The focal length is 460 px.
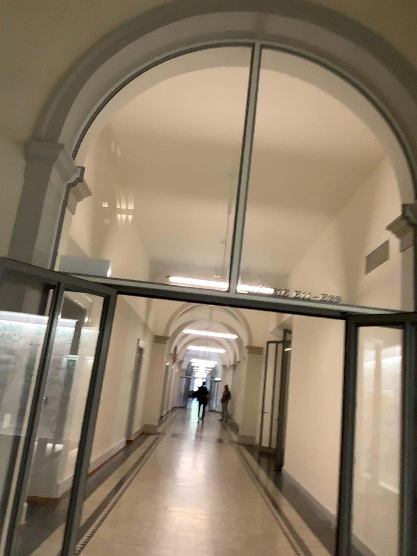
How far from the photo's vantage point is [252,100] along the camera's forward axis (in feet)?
11.9

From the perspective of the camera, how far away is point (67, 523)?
281 cm

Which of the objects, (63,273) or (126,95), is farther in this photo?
(126,95)

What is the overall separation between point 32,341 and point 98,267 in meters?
0.71

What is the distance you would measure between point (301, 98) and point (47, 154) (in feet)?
8.92

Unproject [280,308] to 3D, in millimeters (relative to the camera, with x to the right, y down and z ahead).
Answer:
(503, 227, 3301)

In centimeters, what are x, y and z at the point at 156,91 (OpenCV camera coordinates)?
(-47, -164, 412)

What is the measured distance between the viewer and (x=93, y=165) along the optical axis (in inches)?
148

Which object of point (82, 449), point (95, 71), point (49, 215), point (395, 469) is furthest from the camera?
point (395, 469)

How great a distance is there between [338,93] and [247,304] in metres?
2.01

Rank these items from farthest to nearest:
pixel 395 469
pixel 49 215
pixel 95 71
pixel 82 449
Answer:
pixel 395 469 > pixel 95 71 > pixel 49 215 > pixel 82 449

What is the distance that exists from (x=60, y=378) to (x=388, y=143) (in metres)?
3.05

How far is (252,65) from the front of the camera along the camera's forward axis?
3.68 m

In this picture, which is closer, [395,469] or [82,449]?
[82,449]

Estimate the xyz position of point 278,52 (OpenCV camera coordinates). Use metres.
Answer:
(0.56, -1.83, 3.80)

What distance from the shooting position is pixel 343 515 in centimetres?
289

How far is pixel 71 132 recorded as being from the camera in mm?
3275

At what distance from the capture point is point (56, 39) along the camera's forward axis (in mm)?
3412

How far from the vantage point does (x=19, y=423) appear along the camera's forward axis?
3.03m

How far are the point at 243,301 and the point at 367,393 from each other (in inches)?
77.3

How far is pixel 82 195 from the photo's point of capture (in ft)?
12.3

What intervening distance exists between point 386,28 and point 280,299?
7.26 feet

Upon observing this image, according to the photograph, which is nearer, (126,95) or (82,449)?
(82,449)
